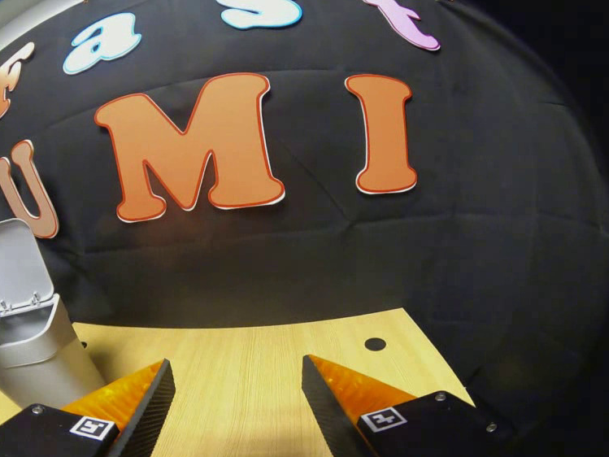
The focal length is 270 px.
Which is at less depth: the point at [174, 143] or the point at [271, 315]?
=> The point at [174, 143].
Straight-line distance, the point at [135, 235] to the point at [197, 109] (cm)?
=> 33 centimeters.
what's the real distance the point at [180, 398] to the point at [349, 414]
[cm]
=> 46 centimeters.
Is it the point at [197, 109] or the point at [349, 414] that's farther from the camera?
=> The point at [197, 109].
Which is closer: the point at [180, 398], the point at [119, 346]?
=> The point at [180, 398].
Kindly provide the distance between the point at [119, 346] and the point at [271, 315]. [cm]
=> 41 centimeters.
